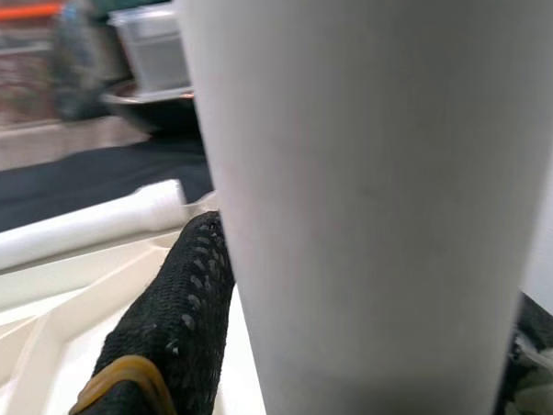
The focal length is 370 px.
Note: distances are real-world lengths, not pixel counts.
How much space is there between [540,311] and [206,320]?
2.29 inches

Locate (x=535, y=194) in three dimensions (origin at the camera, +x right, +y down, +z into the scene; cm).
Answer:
(4.4, -0.2, 6.2)

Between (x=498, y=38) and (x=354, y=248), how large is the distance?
0.029 m

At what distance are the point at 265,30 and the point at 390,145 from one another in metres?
0.019

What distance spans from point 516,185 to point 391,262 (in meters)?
0.021

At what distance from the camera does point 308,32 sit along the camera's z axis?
0.129ft

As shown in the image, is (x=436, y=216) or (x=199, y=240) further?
(x=199, y=240)

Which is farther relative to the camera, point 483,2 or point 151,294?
point 151,294

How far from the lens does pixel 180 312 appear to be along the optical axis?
0.062 meters

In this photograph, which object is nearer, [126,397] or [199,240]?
[126,397]

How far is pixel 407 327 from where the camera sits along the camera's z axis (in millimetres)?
54

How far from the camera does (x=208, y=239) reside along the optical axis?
78 mm

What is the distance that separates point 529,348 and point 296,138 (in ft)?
0.173

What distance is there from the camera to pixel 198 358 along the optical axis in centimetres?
6.1

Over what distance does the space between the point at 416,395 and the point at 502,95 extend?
4.5cm

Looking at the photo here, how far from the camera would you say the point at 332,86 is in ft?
0.135

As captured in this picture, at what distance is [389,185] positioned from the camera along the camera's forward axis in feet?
0.146

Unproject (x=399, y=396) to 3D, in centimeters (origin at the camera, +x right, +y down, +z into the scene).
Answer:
(1.9, 2.9, 5.8)

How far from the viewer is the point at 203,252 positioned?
0.074 meters

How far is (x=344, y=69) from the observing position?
1.58 inches

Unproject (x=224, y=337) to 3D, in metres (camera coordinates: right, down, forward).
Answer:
(-0.010, 0.024, 0.070)
